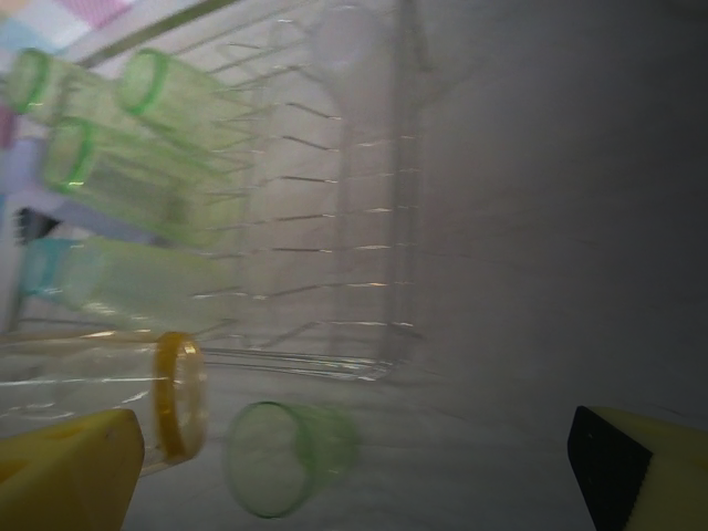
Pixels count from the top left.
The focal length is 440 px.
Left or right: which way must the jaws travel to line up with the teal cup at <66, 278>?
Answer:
left
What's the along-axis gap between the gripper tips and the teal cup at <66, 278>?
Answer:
226 millimeters
